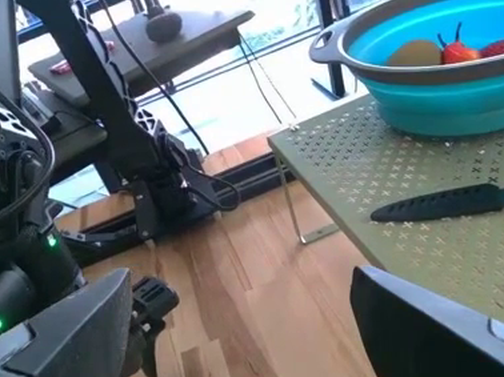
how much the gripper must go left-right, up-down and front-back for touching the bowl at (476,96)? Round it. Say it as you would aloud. right by eighteen centimetres / up by two centimetres / forward by twenty-one centimetres
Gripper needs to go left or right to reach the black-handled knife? right
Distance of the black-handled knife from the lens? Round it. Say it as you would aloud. twenty-eight centimetres
